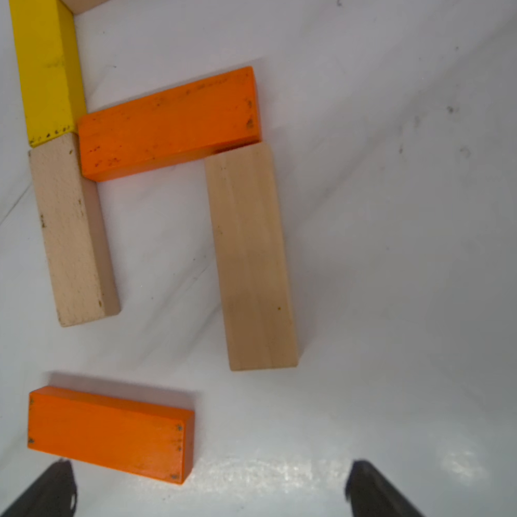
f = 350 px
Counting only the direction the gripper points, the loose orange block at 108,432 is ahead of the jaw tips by 59 mm.
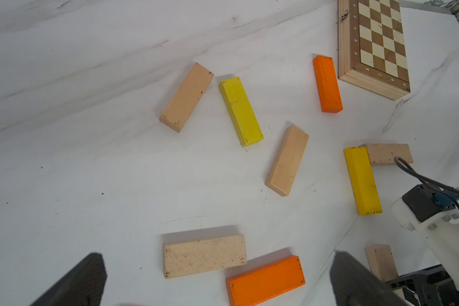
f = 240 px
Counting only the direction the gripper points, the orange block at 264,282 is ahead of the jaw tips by 100 mm.
